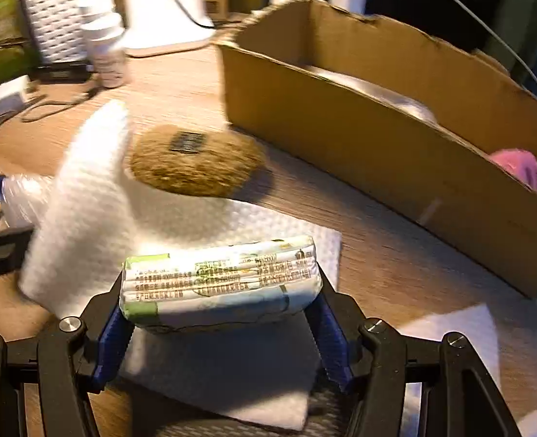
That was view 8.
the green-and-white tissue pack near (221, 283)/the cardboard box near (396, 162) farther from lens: the cardboard box
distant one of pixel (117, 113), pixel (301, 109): pixel (301, 109)
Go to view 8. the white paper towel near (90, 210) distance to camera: 4.2 inches
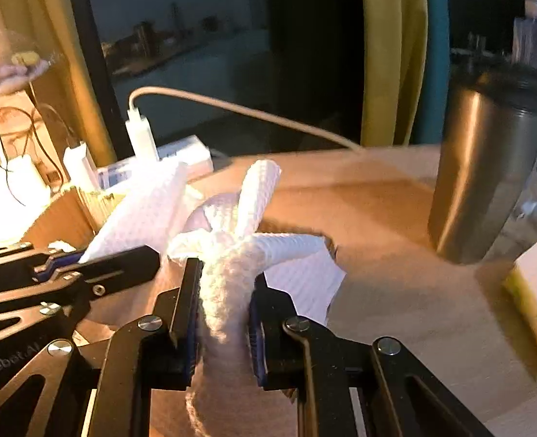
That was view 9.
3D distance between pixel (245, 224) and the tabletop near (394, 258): 7.0 inches
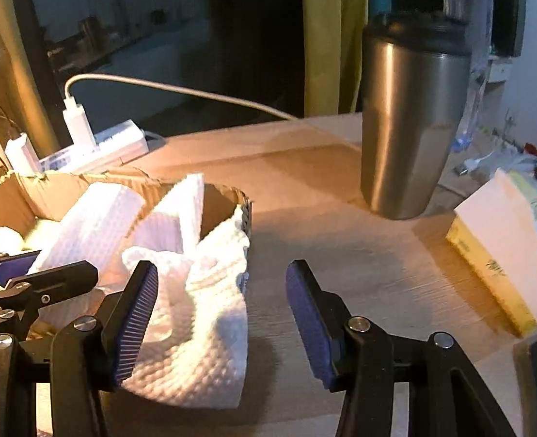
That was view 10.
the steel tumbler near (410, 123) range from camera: 7.4 inches
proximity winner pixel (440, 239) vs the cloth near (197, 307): the cloth near (197, 307)
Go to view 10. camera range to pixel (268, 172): 12.5 inches
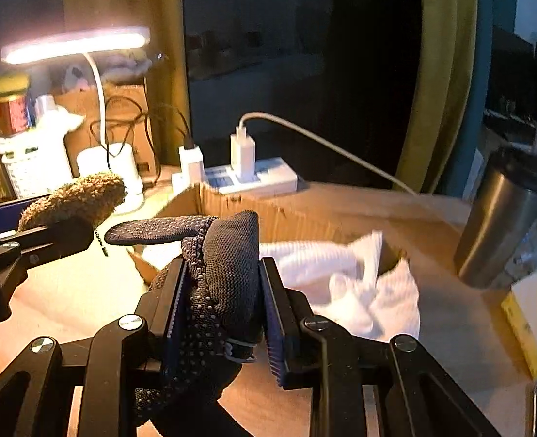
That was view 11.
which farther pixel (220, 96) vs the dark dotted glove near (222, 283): pixel (220, 96)
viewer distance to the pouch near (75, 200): 5.0 inches
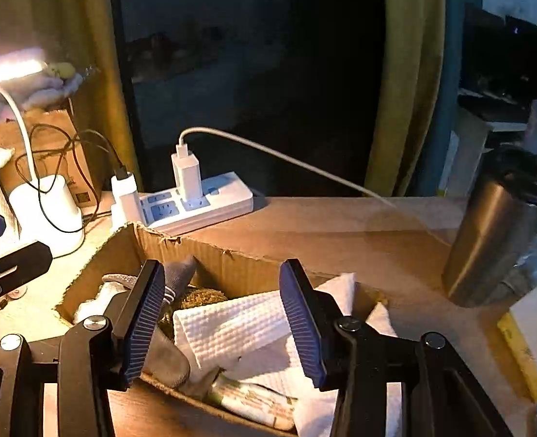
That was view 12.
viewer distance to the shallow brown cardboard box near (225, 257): 10.3 inches
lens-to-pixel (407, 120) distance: 29.2 inches
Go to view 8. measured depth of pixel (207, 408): 3.9 inches
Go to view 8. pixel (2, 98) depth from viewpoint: 7.3 inches
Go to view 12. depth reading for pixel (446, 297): 11.6 inches
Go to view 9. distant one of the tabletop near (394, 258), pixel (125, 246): the tabletop near (394, 258)
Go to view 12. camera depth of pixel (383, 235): 14.8 inches
